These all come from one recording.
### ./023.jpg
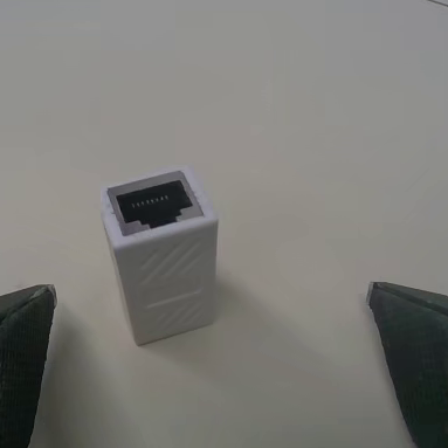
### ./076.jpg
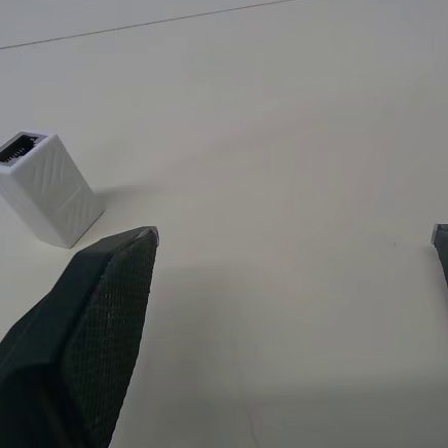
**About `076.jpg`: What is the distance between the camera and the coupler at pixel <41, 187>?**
Somewhere near 12.4 centimetres.

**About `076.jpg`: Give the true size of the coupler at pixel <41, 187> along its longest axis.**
Estimated 3.8 centimetres.

